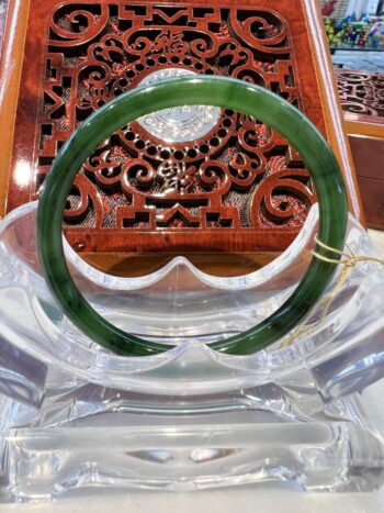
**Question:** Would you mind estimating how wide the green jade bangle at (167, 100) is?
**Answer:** 7.2 cm

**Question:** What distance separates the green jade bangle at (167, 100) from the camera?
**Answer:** 19.1 cm

